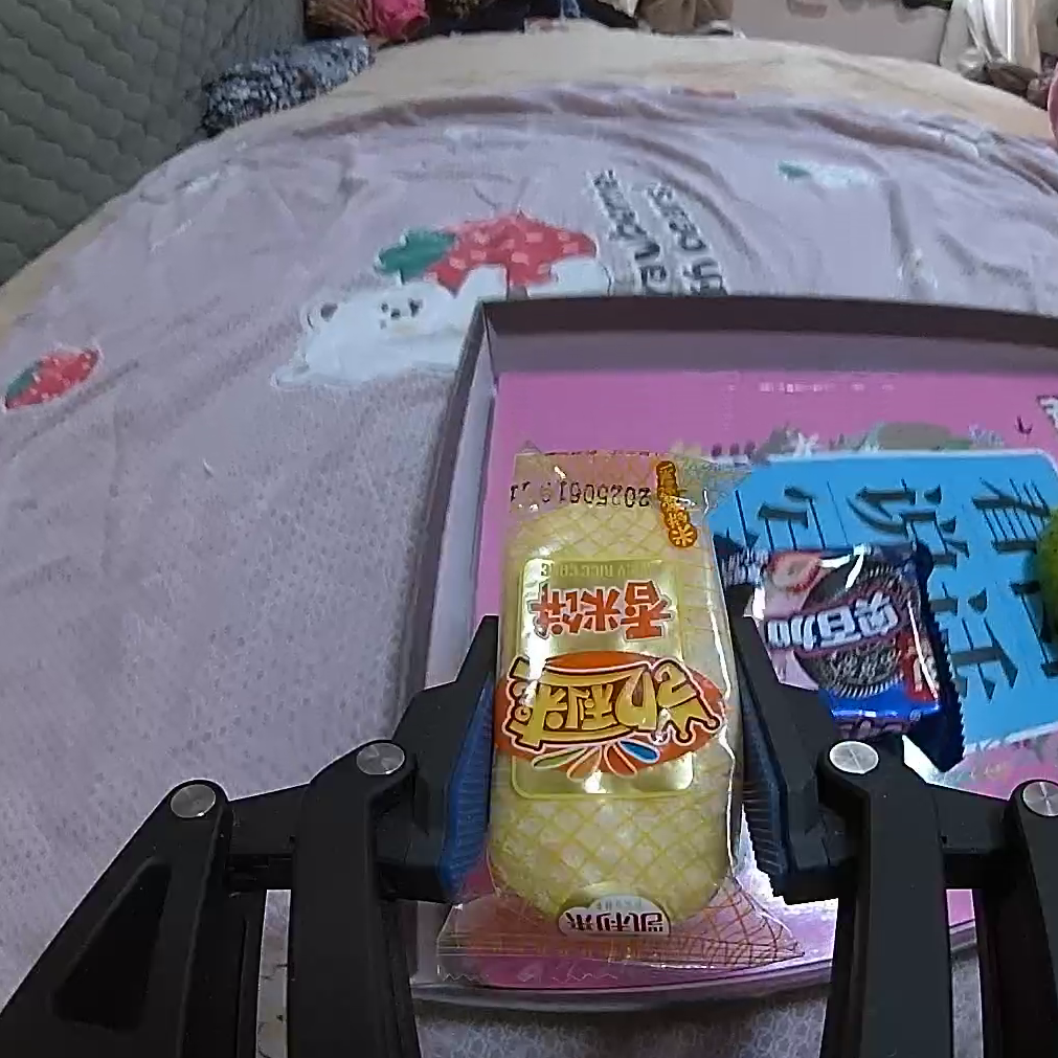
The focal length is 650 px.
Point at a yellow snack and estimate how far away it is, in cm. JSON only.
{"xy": [613, 693], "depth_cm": 9.5}
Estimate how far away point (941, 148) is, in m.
0.502
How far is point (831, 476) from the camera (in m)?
0.216
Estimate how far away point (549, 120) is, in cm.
50.9
